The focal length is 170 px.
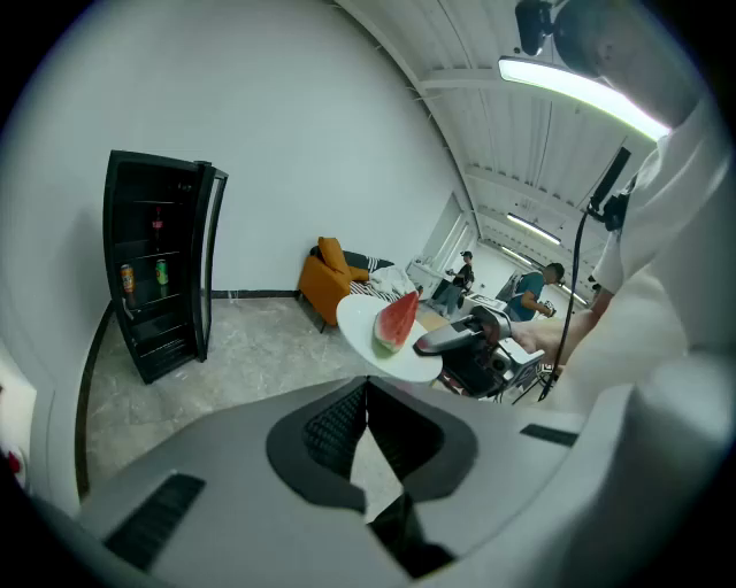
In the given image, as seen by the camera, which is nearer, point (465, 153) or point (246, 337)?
point (246, 337)

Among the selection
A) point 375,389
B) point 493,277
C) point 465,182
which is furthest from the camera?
point 493,277

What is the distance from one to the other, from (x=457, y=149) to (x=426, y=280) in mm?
2280

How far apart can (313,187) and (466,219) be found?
4.060 meters

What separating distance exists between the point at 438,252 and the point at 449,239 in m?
0.441

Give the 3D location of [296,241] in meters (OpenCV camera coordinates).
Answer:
(-0.683, -0.492, 1.524)

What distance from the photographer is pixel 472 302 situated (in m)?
0.264

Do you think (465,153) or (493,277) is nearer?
(465,153)

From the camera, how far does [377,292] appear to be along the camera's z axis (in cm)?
201.2

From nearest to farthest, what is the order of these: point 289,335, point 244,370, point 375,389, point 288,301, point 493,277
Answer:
point 375,389
point 244,370
point 289,335
point 288,301
point 493,277

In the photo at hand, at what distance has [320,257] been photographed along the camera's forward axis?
5.550 ft

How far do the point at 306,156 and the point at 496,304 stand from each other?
5.199ft

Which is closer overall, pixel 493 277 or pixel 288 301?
pixel 288 301

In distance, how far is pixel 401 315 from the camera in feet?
0.625

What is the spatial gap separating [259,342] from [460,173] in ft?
12.603

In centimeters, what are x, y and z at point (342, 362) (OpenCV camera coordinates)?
(-22.5, 57.6, 139.1)

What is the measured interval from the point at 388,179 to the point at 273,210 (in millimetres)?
1307

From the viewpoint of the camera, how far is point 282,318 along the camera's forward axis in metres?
1.496

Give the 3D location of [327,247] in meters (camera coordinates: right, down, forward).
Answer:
(-0.383, -0.428, 1.540)

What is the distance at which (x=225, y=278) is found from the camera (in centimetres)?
123.6

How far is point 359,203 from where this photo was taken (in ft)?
5.710

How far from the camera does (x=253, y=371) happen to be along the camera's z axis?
3.056 ft

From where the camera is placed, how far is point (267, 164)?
3.234 ft
